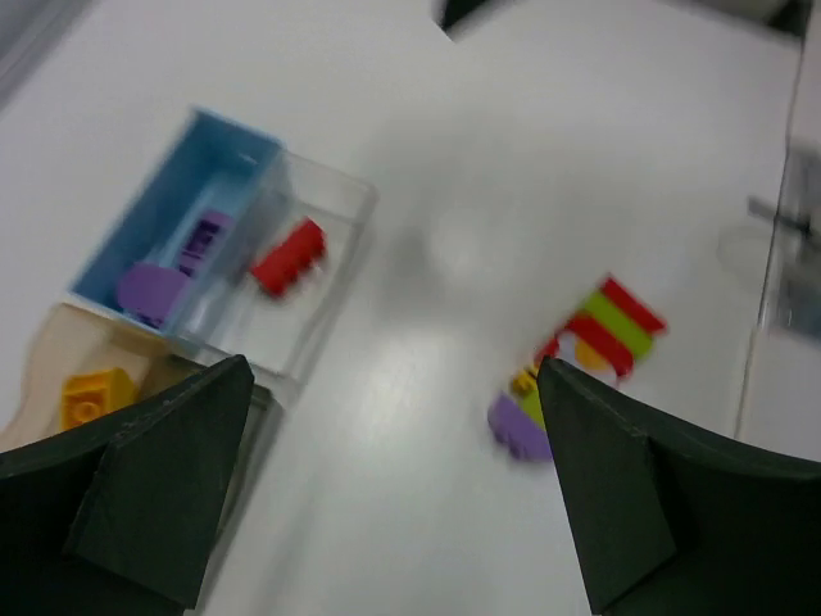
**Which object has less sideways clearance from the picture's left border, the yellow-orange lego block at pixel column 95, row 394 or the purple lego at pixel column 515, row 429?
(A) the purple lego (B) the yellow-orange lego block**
(B) the yellow-orange lego block

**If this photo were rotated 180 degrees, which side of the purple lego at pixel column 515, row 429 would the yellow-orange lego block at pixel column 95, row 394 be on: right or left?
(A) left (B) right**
(B) right

